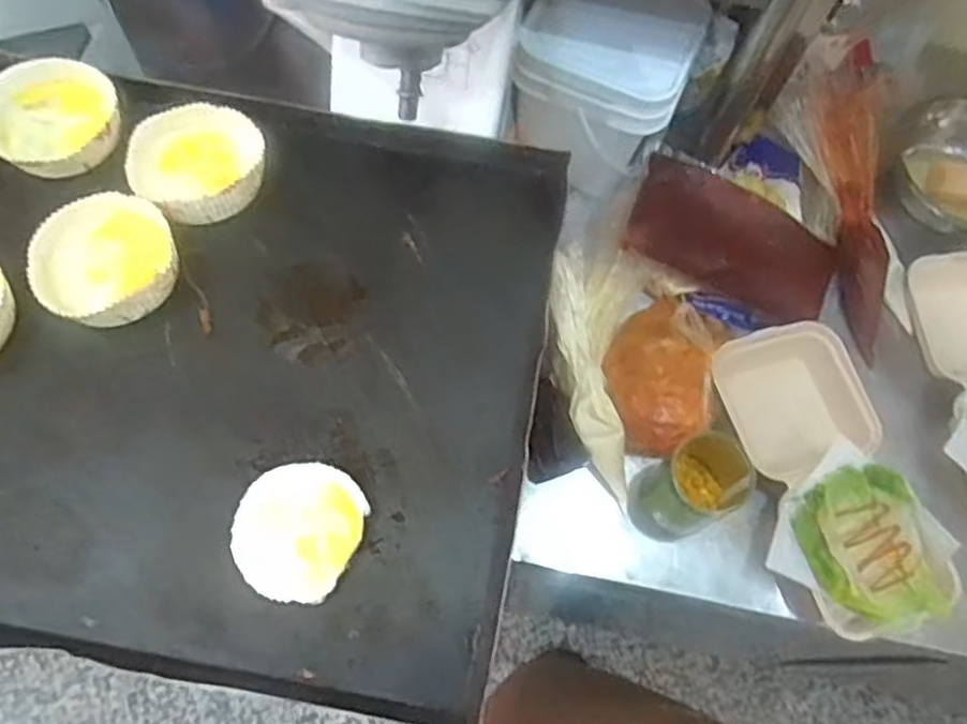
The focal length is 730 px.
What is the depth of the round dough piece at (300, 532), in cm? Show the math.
Edges: (300, 462), (300, 604)
Physical size ≈ 8.6 cm
Size in the image = 604 − 462 = 142 px
Depth = focal length × physical size / size in the image = 730 × 8.6 / 142 = 44.2 cm
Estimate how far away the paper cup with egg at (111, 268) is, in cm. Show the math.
Edges: (26, 259), (178, 259)
Physical size ≈ 10.3 cm
Size in the image = 178 − 26 = 152 px
Depth = focal length × physical size / size in the image = 730 × 10.3 / 152 = 49.5 cm
